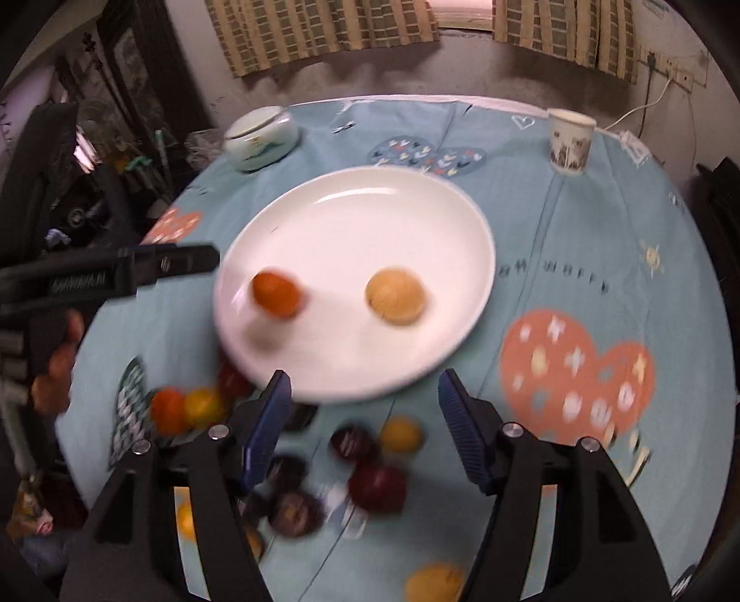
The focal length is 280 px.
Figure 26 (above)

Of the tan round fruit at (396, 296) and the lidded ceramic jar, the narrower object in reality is the tan round fruit.
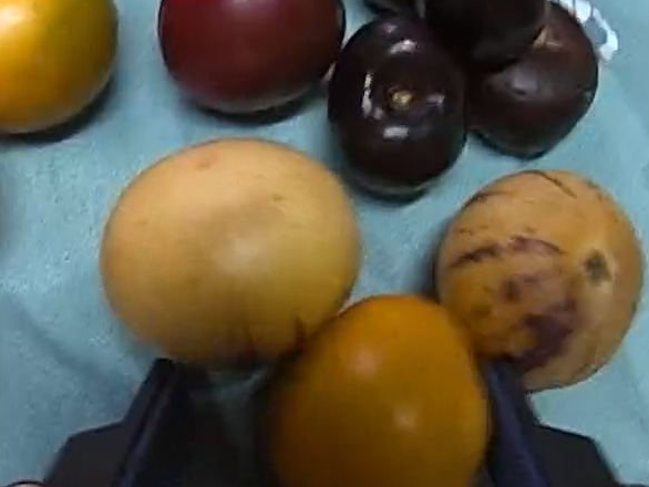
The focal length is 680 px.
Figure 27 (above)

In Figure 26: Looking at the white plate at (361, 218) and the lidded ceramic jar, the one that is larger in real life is the white plate.
